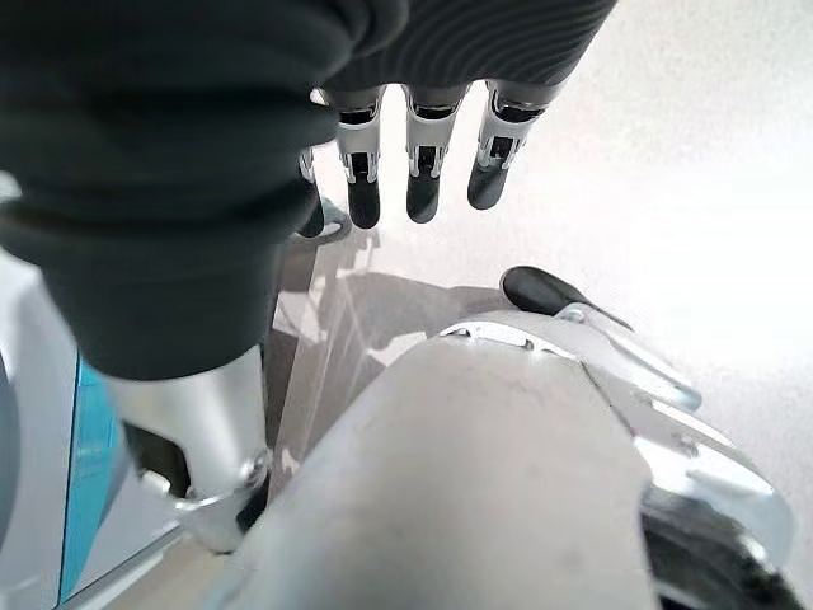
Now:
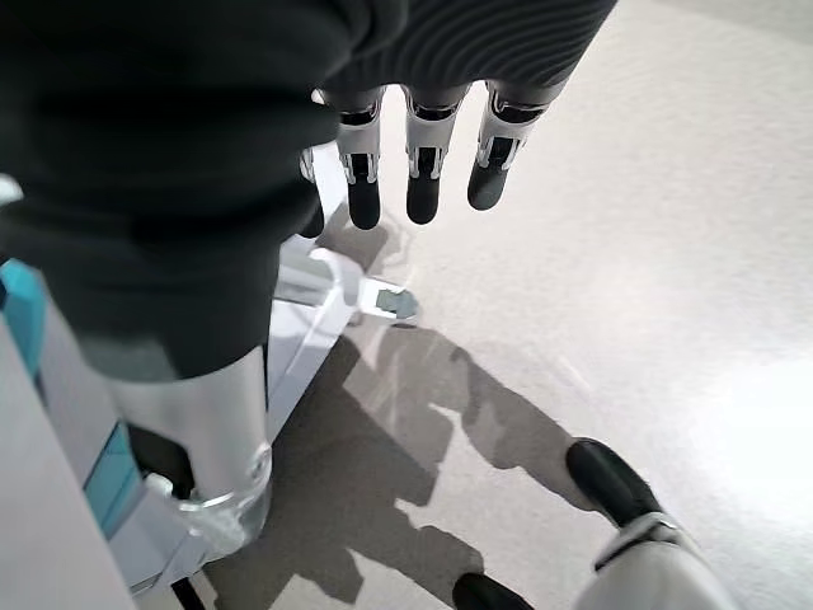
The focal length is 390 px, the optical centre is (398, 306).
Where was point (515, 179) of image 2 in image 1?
hidden
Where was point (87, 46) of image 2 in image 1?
on the gripper
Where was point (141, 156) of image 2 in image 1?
on the gripper
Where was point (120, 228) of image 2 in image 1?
on the gripper
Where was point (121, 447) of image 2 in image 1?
[95, 391]
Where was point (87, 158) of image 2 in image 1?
on the gripper
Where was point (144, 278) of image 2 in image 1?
on the gripper
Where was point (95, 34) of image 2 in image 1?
on the gripper
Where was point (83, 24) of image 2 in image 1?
on the gripper
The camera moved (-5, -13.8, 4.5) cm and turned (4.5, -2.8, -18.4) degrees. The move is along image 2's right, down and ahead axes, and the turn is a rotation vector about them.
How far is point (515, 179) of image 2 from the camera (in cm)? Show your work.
In image 1: hidden, so can't triangulate
Depth by eye ≈ 72.2 cm
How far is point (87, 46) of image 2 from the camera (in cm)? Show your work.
In image 1: it moves with the camera, so can't triangulate
Depth by eye ≈ 3.9 cm
